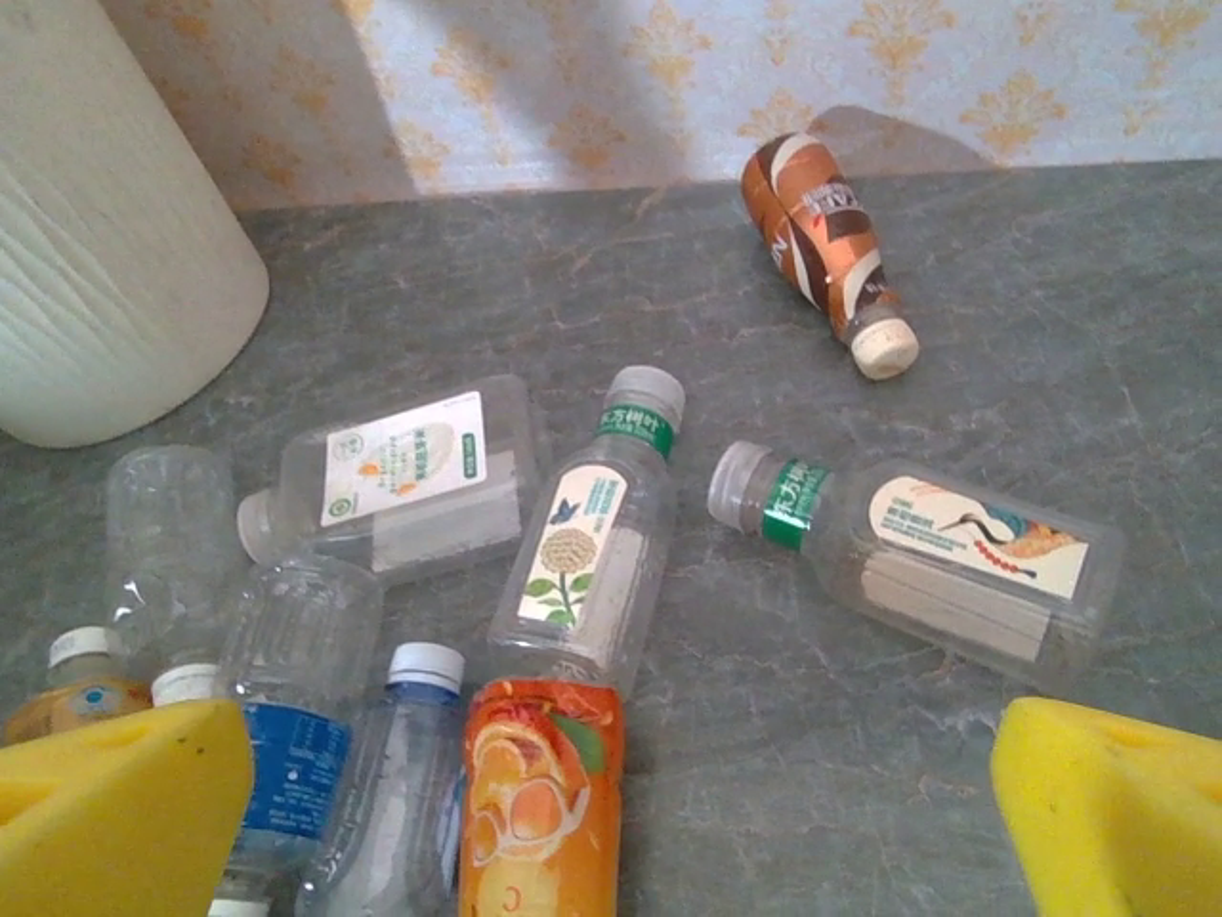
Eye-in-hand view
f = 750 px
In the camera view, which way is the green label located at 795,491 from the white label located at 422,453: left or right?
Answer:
right
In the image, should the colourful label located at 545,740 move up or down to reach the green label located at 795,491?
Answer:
up
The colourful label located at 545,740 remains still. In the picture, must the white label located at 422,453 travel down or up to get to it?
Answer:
down
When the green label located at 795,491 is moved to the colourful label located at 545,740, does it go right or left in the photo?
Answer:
left
